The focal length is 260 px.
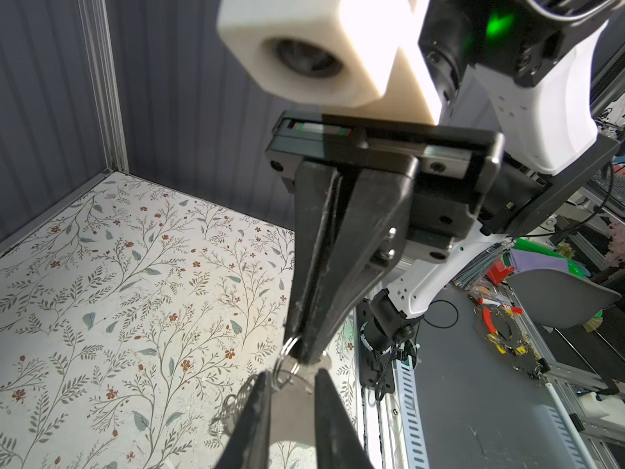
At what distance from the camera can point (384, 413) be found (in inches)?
19.74

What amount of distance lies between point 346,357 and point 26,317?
573 mm

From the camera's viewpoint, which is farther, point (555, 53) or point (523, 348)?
point (523, 348)

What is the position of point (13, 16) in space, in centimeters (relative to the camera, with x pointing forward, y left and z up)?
(39.4, 49.4, 33.7)

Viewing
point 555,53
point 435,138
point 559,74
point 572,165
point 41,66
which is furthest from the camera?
point 41,66

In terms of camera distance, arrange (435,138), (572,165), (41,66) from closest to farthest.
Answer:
(435,138), (572,165), (41,66)

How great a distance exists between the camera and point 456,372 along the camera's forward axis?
0.625 meters

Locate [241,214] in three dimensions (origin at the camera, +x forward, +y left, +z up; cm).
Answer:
(74.4, 20.6, 5.3)

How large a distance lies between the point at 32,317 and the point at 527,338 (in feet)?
3.681

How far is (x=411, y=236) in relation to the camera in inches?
5.69

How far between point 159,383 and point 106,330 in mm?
132

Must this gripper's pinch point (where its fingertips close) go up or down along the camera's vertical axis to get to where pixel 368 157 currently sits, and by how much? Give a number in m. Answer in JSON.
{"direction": "up", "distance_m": 0.081}

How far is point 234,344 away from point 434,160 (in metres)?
0.480

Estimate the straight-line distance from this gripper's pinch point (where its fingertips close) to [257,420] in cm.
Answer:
2.6

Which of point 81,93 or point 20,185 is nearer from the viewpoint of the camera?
point 20,185

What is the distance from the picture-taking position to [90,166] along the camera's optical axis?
0.649 meters

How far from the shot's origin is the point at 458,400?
577mm

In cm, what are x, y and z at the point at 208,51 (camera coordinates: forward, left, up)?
(55.6, 22.8, 37.3)

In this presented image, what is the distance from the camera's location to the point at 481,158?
4.24 inches

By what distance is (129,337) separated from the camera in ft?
1.412

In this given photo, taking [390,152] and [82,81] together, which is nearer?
[390,152]

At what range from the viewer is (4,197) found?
1.503 ft

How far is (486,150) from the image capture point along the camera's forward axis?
106 millimetres

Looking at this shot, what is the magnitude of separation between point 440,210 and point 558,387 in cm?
87.3

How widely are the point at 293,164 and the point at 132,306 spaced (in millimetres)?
496

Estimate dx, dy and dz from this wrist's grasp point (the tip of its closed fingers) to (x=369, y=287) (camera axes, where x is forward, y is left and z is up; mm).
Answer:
(42, -37, 26)

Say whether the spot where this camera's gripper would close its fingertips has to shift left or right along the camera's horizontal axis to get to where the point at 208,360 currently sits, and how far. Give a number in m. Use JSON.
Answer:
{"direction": "left", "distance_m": 0.177}
